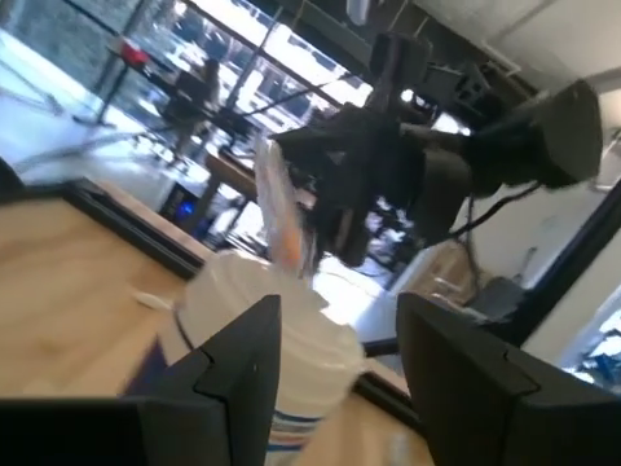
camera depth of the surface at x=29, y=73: 4.2 meters.
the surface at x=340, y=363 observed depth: 0.2 meters.
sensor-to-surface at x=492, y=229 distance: 4.3 meters.
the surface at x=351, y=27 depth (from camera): 3.9 meters.
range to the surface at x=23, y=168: 2.6 meters.
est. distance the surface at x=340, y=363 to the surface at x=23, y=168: 3.0 meters.
